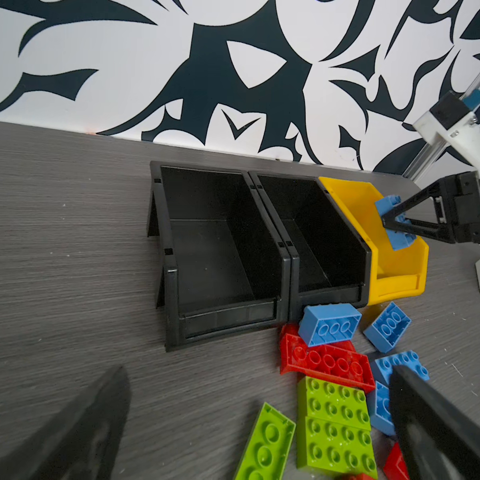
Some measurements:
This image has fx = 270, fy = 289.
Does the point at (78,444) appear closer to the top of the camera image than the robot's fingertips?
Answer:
no
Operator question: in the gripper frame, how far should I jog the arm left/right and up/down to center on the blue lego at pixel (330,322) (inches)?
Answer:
right: 3.2 inches; down: 4.7 inches
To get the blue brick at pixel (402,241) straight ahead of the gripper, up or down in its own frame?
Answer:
down
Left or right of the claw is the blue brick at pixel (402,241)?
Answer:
right
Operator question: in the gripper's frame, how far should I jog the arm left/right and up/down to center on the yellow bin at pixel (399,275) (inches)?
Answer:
right: 8.9 inches; down: 6.1 inches
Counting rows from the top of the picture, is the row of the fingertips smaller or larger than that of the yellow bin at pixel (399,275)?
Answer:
larger
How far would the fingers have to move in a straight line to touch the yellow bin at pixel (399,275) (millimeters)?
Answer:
about 386 millimeters
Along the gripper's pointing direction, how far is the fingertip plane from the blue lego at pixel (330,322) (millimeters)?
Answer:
about 150 millimeters
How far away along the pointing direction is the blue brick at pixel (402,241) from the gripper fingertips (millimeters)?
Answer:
about 242 millimeters
